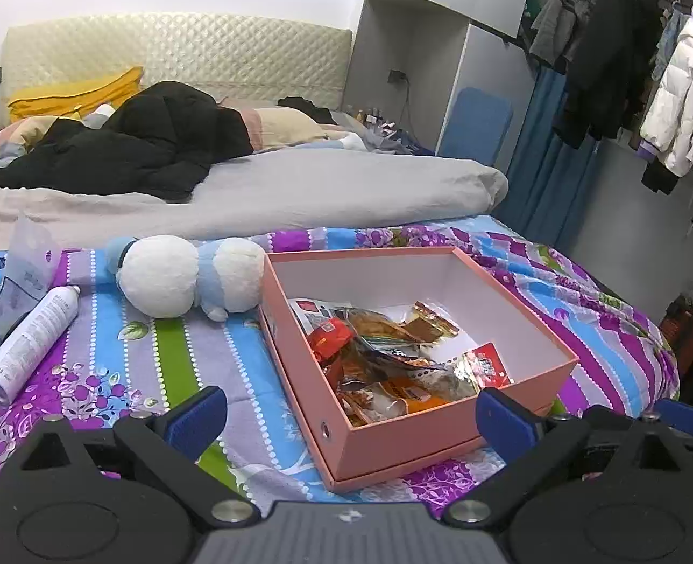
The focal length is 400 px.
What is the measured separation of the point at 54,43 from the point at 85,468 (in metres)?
2.030

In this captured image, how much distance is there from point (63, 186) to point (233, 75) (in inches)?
53.50

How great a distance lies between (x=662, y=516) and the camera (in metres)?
0.043

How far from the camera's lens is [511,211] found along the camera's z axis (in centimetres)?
263.2

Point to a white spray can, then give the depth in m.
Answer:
(34, 341), 0.408 m

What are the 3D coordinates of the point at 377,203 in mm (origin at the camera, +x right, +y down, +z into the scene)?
(73, -182, 927)

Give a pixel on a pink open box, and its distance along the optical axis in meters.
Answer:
[396,447], 0.364 meters

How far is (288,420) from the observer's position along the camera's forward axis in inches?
17.80

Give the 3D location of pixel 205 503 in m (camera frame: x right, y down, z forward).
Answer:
(-0.025, 0.038, 0.059)

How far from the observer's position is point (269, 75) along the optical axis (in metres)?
1.833

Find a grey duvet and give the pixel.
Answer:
[271,195]

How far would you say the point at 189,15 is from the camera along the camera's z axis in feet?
4.878

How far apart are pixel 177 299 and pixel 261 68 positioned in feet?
5.520

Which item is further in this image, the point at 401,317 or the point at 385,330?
the point at 401,317

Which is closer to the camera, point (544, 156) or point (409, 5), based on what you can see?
point (409, 5)

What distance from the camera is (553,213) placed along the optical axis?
7.740ft

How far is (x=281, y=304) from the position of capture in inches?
18.94

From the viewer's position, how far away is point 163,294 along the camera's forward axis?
1.708ft

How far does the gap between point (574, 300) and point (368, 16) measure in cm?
192.8

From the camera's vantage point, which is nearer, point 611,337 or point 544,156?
point 611,337
